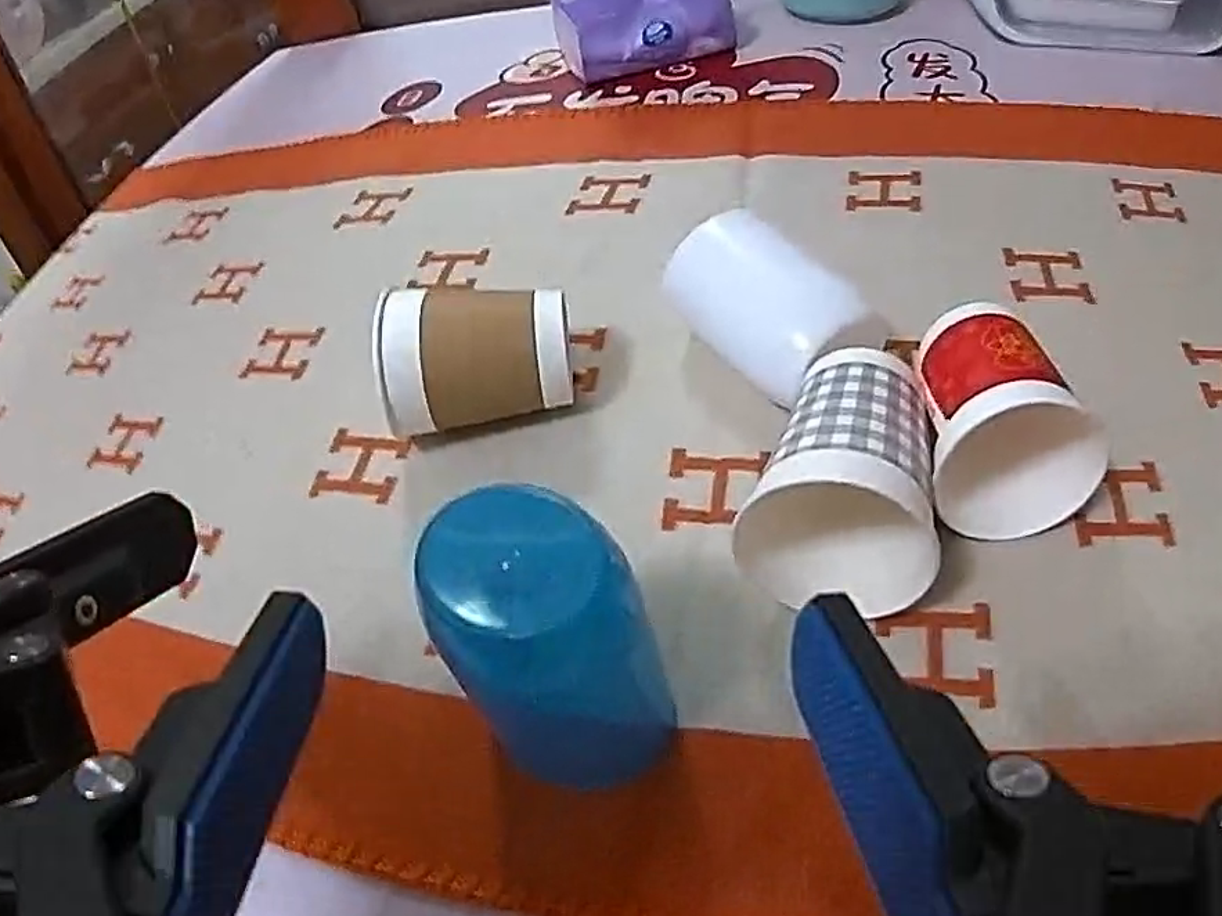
**Question:** Is the brown-sleeved paper cup seen at [475, 359] narrow enough to fit between gripper fingers that open to 1.6 inches? (Y/N)
**Answer:** N

**Question:** To be at the purple tissue pack, must the red-printed cup seen at [1005, 421] go farther from the camera or closer to it?
**Answer:** farther

**Question:** Horizontal direction for moving the grey checked cup seen at [846, 476] to the purple tissue pack? (left/right)
**Answer:** left

**Question:** The location of the brown-sleeved paper cup seen at [475, 359]: how do I move the white cup seen at [763, 303] there, using the camera's left/right, up/down and forward/back? Use inches.
**Answer:** left 4.9 / down 0.9 / forward 0.5

**Question:** Compared to the purple tissue pack, is the blue plastic cup seen at [547, 649] down or up on screen?
**Answer:** down

